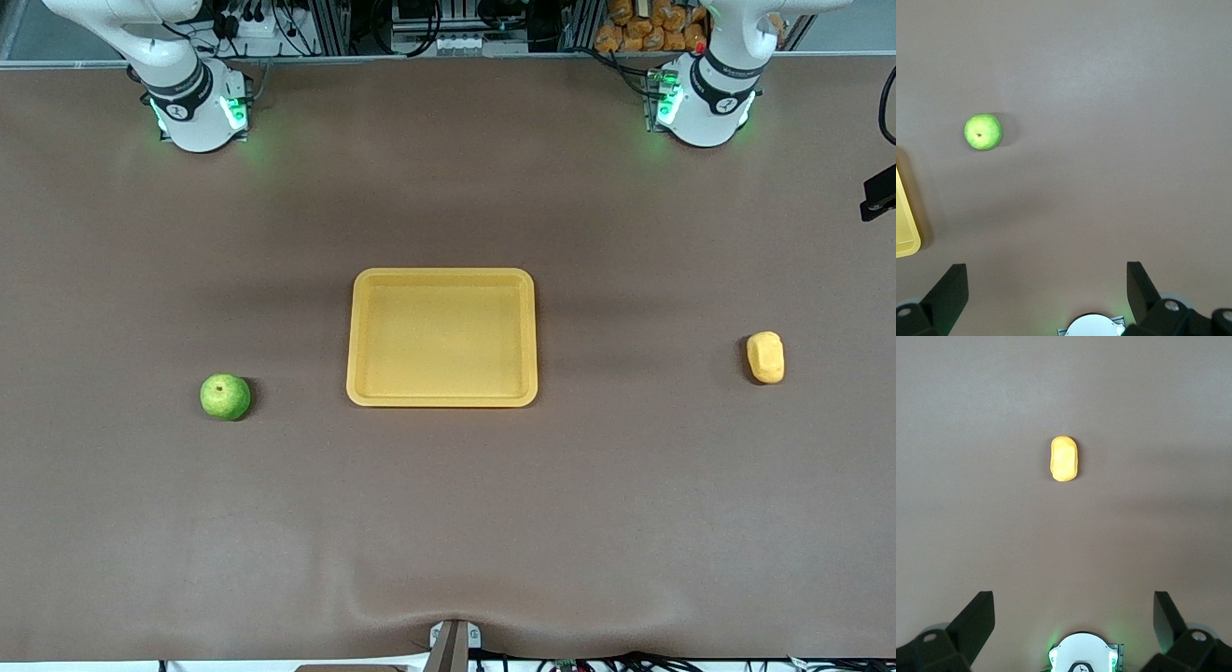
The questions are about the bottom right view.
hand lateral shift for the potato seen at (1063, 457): 1.8 in left
